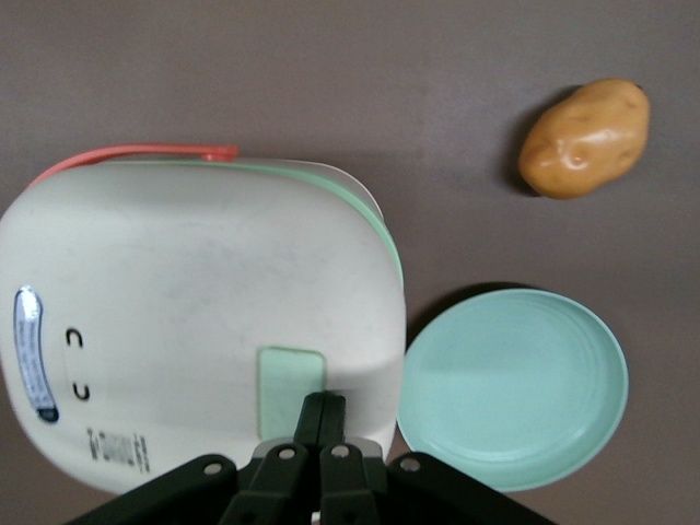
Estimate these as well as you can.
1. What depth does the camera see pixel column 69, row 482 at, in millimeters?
About 432mm.
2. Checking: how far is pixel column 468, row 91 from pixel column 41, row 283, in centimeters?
29.9cm or so.
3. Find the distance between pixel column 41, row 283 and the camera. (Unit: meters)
Pixel column 41, row 283 sits about 0.187m away.
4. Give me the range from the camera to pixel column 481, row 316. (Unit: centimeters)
About 35.9cm from the camera.
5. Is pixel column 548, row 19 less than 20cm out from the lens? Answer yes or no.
no
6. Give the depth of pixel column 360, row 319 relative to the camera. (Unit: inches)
6.6in, roughly.
